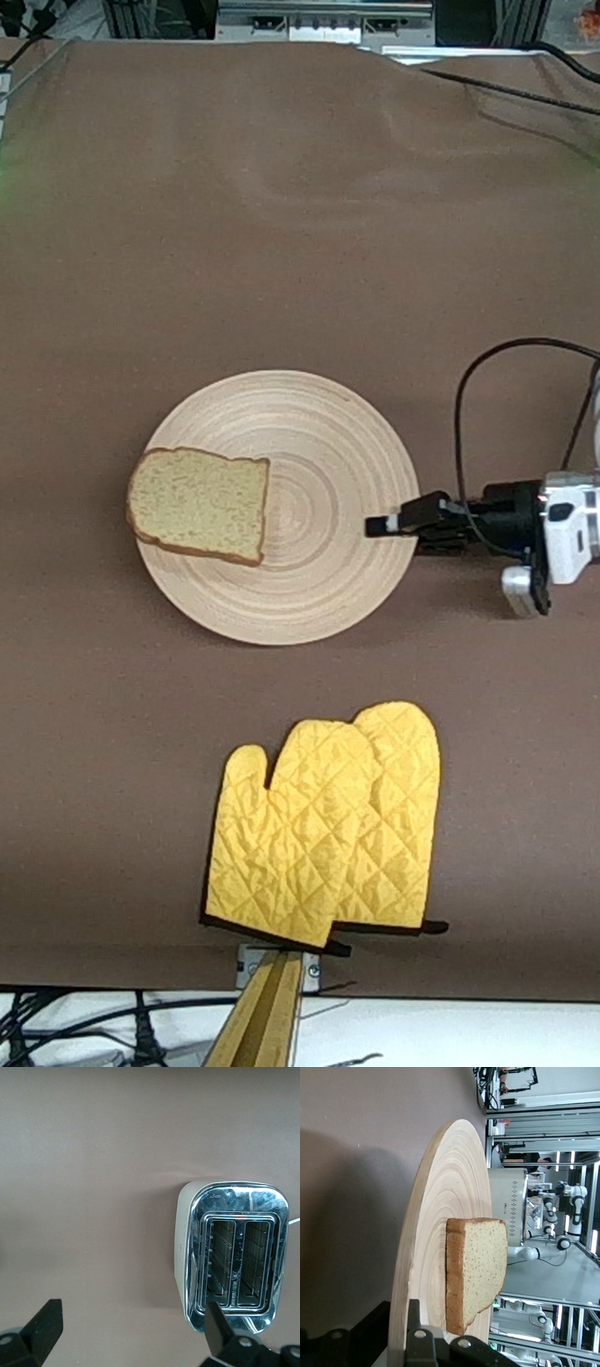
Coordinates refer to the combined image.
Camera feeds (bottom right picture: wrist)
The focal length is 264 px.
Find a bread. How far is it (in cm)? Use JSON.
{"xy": [475, 1270], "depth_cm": 24.1}
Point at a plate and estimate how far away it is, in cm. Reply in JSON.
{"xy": [445, 1198], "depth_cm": 22.0}
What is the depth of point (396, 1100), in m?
0.295
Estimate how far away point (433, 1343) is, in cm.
11.1
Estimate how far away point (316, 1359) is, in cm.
9.4
